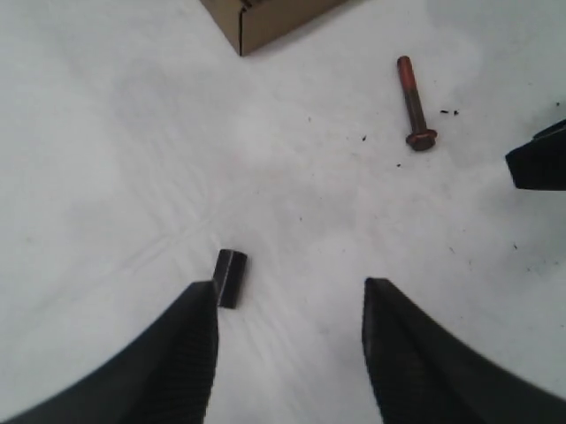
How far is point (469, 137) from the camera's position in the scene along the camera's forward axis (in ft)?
1.021

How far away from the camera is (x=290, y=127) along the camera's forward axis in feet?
0.985

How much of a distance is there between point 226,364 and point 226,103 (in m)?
0.168

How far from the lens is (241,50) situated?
304mm

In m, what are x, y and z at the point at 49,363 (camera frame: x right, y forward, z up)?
(-0.133, 0.249, -0.096)

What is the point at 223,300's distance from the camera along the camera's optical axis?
0.832 ft

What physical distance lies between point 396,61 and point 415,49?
0.018m

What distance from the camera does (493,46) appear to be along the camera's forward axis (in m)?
0.333

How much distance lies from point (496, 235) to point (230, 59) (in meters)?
0.218

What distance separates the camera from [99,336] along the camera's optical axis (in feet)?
0.837

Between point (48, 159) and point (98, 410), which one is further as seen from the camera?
point (48, 159)

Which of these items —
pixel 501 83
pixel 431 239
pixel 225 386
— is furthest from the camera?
pixel 501 83

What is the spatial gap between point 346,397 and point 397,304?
18.8cm

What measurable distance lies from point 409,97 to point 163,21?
18.2 cm

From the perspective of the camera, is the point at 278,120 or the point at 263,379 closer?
the point at 263,379

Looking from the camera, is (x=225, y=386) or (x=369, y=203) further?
(x=369, y=203)

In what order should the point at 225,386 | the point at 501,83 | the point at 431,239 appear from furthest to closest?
the point at 501,83 → the point at 431,239 → the point at 225,386

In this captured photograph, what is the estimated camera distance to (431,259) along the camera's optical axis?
28.6cm

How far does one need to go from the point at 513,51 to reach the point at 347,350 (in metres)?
0.253

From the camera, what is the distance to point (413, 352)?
0.080 m

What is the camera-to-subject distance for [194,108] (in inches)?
11.70

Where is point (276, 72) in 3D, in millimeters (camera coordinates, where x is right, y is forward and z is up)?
(-5, 310, 86)

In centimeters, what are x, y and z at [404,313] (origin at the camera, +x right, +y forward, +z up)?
(2.6, 9.4, -2.6)
